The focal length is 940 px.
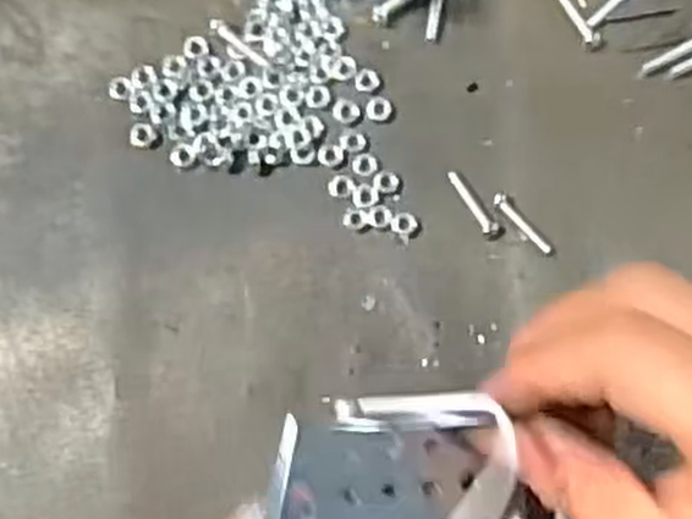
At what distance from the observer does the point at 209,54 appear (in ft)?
0.97

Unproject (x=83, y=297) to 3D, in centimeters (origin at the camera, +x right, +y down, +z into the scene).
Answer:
(-7.4, 1.2, 28.2)

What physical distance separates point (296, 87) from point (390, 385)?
0.09 m

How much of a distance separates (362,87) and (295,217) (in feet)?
0.14

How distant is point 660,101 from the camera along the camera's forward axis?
0.29 meters

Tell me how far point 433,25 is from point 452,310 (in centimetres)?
8.7

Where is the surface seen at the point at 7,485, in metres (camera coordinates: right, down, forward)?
(-0.094, 0.064, 0.274)

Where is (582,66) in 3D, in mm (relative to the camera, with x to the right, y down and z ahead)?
(73, -59, 290)

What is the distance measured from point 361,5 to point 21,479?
6.67 inches

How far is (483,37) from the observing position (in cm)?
29.4

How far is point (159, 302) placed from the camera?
0.28m

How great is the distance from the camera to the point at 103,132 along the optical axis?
0.960ft

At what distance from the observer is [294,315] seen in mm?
280

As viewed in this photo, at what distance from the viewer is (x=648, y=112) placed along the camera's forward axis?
11.23 inches

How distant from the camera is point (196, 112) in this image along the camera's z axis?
29.0cm

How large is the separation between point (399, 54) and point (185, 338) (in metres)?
0.11

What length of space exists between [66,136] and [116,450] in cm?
9.3

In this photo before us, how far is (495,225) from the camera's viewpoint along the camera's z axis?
281mm
